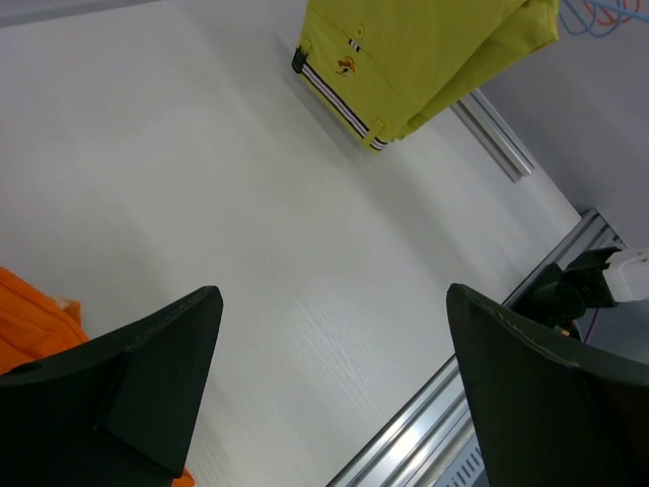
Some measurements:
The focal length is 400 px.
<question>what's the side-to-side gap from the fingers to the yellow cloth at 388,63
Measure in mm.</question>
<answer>69mm right</answer>
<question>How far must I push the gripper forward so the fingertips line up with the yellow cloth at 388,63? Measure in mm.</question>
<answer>410mm</answer>
